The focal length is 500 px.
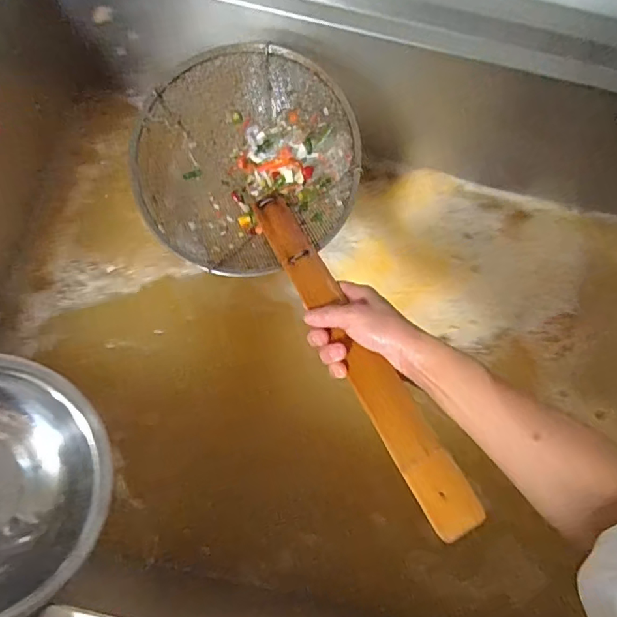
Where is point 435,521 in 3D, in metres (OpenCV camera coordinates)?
(0.092, 0.155, 0.362)

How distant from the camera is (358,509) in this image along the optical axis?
0.60 meters

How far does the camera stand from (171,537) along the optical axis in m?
0.57

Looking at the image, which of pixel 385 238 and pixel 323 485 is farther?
pixel 385 238

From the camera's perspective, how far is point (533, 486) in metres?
0.36

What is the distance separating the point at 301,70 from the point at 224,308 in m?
0.30

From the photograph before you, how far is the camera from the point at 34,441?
41.0cm

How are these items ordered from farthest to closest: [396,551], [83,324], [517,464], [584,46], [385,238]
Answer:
[385,238] → [83,324] → [396,551] → [584,46] → [517,464]

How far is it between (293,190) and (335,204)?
0.06m

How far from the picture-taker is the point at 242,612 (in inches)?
21.72

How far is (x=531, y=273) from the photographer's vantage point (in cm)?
71.5

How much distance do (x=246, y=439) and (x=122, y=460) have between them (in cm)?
15.0

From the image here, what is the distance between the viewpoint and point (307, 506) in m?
0.61

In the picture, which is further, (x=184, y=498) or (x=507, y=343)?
(x=507, y=343)

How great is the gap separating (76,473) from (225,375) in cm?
25.9

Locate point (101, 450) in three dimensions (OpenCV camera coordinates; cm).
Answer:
(-17.3, 11.8, 41.6)

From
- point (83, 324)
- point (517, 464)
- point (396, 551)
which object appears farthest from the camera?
point (83, 324)

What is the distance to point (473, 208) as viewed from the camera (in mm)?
733

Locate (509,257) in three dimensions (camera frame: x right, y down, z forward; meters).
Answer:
(0.290, -0.073, 0.718)

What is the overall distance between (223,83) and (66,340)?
37.4 centimetres

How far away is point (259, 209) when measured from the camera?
1.869 ft

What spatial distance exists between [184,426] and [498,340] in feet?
1.42

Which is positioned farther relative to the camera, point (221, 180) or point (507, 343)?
point (507, 343)
